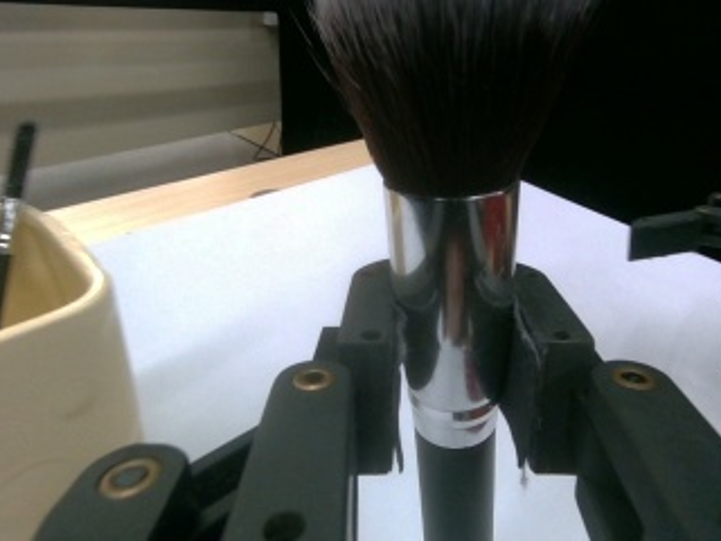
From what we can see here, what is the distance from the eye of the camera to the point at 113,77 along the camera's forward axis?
137.0 cm

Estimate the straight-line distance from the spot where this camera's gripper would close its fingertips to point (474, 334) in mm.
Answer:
28

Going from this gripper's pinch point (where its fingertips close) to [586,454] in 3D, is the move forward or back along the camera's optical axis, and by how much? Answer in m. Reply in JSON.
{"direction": "back", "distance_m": 0.041}

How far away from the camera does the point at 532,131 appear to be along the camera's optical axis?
73 millimetres

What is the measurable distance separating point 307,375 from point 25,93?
4.874 ft

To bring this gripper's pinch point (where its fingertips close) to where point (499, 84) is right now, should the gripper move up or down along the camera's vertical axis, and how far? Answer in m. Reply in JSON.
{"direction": "up", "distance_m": 0.033}

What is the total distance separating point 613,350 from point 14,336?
335 millimetres

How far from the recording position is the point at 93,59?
51.74 inches

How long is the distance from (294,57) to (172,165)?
0.677 metres

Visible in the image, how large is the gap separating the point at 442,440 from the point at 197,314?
0.249 metres

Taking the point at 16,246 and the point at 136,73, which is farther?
the point at 136,73

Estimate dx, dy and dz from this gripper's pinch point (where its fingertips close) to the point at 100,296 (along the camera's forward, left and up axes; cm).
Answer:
(4.4, 9.8, 0.0)

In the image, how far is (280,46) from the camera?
1.272 m

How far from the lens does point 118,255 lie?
0.356 metres

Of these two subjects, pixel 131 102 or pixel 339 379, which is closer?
pixel 339 379

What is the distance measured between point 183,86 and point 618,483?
167.9cm

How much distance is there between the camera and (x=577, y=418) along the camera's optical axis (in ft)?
0.239

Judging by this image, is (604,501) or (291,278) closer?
(604,501)

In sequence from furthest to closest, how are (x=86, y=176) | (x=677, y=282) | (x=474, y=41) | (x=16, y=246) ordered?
(x=86, y=176)
(x=677, y=282)
(x=16, y=246)
(x=474, y=41)

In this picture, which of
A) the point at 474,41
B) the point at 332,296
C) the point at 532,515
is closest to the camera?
the point at 474,41

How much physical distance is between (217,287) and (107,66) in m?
1.280

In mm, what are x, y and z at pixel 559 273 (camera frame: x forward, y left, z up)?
(405, -171, -3)

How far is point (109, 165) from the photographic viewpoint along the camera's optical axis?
1.569 m

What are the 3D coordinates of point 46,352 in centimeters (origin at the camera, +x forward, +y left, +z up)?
(14.7, 9.0, -2.4)

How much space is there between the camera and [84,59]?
1301mm

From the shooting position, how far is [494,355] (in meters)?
0.088

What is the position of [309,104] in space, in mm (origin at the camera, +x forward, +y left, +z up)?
(1402, 140, 470)
